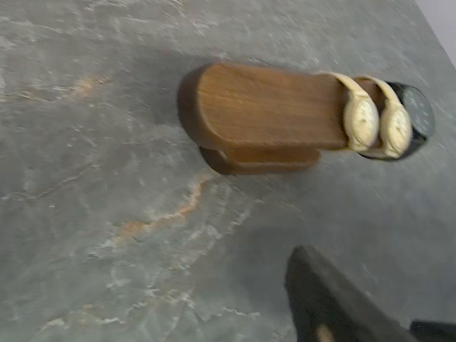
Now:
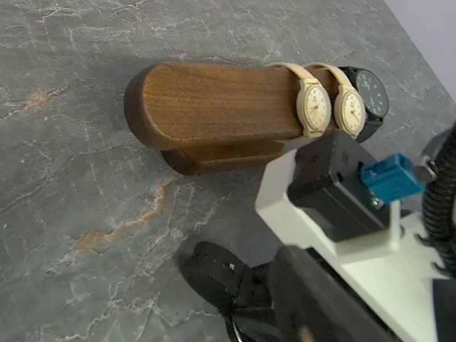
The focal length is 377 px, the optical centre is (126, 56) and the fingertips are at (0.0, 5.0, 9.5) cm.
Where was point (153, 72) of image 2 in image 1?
[209, 71]
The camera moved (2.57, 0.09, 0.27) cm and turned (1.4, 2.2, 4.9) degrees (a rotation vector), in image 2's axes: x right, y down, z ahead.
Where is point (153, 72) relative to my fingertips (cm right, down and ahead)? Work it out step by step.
In image 1: (209, 71)
Lens distortion: small
Without the rotation = (209, 71) rotated by (-1.4, -2.2, -4.9) degrees = (195, 74)
Shift in x = 195 - 153 = 42 px
Pixels from centre = 195 - 126 = 69 px
Depth = (focal length · move right - pixels from centre · move ahead) / shift = (377 · 2.57 - 69 · 0.27) / 42 = (968.89 - 18.63) / 42 = 950.26 / 42 = 22.6 cm
Right of the camera = (x - centre x) · depth / focal length = (153 - 126) · 22.6 / 377 = 1.6 cm
Down from the camera = (y - centre y) · depth / focal length = (72 - 56) · 22.6 / 377 = 1.0 cm
From the fingertips = (right, down, depth) - fingertips = (1.6, 1.0, 22.6) - (0.0, 5.0, 9.5) = (1.6, -4.0, 13.1) cm
If I closed now, would that point be between the fingertips? no
